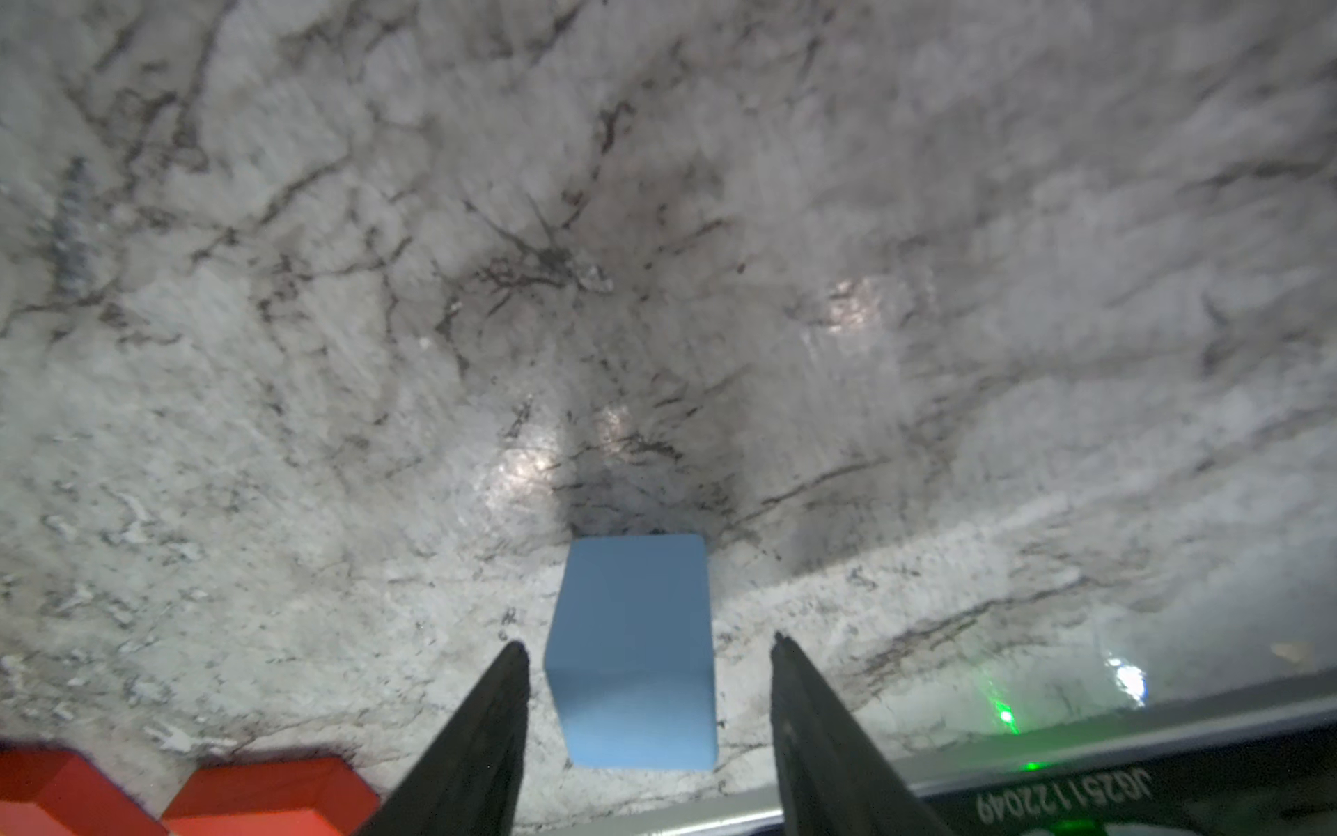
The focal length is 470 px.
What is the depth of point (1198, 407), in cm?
8.3
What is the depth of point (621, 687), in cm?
8.0
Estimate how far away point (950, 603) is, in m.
0.109
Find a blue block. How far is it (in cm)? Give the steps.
Pixel: (629, 660)
Edges: (545, 658), (712, 651)
Size in the image = √((712 - 545)² + (658 - 651)²) = 167 px
True size ≈ 2.9 cm
Depth = focal length · true size / size in the image = 470 · 2.9 / 167 = 8.2 cm
